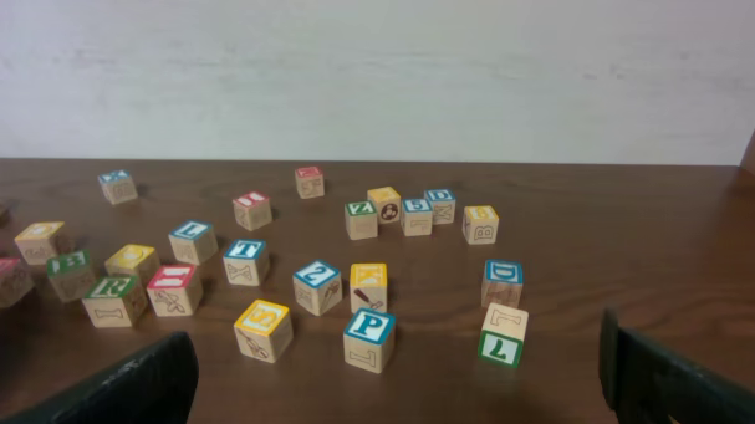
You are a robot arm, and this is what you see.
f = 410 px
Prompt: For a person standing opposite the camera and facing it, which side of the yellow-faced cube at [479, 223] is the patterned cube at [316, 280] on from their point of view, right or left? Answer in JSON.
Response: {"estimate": "right"}

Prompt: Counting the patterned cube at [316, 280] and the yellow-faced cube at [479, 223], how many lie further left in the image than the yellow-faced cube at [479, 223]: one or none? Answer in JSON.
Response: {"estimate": "one"}

